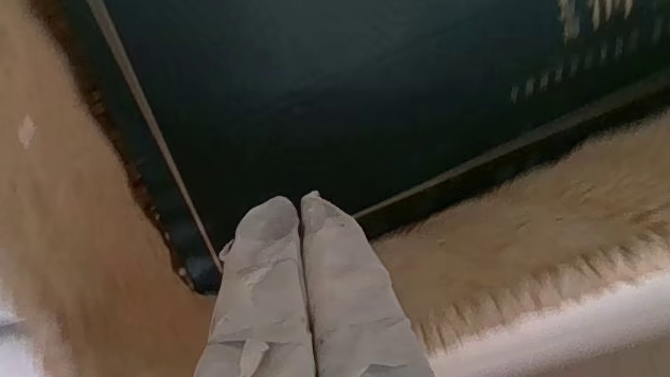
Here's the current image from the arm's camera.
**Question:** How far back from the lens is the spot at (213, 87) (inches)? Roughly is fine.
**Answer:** The range from the camera to the spot at (213, 87) is 8 in.

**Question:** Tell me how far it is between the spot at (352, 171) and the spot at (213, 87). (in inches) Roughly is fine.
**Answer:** The direct distance between the spot at (352, 171) and the spot at (213, 87) works out to 2 in.

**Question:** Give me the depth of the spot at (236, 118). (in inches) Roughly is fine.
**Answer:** In camera coordinates, the spot at (236, 118) has a depth of 8 in.

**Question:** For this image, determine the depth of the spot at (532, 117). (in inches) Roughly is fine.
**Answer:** The camera is separated from the spot at (532, 117) by 9 in.

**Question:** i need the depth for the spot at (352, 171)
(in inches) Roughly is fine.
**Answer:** Measured from the camera, the spot at (352, 171) is 9 in away.

